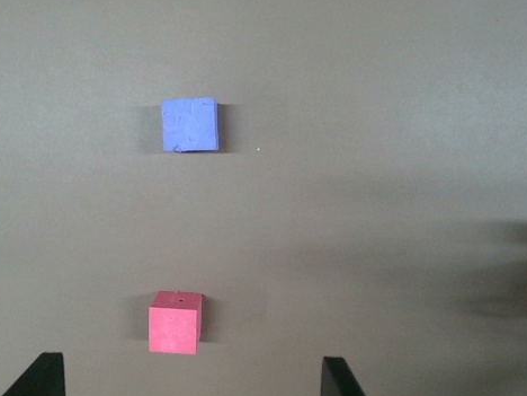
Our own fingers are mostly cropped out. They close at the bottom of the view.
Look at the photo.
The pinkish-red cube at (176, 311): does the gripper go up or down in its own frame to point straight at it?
down

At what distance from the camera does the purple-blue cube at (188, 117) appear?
499 millimetres

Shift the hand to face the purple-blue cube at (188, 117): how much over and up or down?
27 millimetres left / 144 millimetres up

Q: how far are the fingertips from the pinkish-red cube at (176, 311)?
381 millimetres

